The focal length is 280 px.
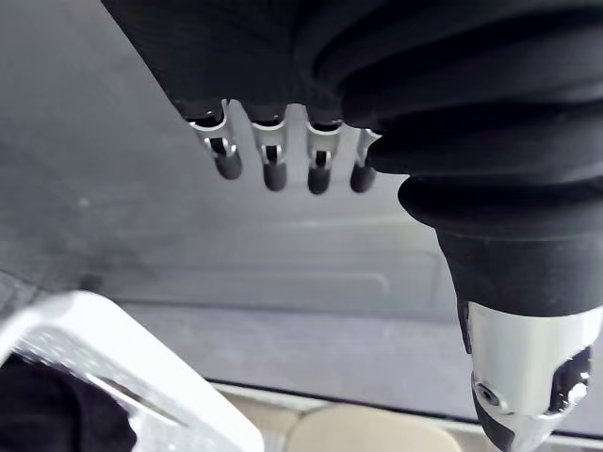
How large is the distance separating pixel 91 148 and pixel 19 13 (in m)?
0.09

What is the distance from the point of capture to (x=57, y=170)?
0.23 metres

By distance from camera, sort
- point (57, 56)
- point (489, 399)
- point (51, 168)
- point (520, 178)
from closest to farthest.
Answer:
1. point (520, 178)
2. point (489, 399)
3. point (57, 56)
4. point (51, 168)

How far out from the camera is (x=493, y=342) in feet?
0.28

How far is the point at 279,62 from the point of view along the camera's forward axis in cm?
7.2

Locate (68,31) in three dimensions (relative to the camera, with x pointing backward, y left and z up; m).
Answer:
(-0.130, 0.111, 0.094)

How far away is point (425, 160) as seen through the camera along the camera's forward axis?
0.201ft

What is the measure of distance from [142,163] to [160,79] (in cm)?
14.3

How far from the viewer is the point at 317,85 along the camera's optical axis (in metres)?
0.07

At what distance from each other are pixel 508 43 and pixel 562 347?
0.255 feet

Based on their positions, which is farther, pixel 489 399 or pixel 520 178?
pixel 489 399

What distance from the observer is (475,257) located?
0.241ft

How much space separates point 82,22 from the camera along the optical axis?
0.414 feet

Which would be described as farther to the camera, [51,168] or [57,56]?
[51,168]

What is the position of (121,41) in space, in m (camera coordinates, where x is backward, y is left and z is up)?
(-0.132, 0.087, 0.089)

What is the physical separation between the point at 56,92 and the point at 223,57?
15.3 cm

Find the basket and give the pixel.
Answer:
[123, 347]

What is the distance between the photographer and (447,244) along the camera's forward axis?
7.9 cm
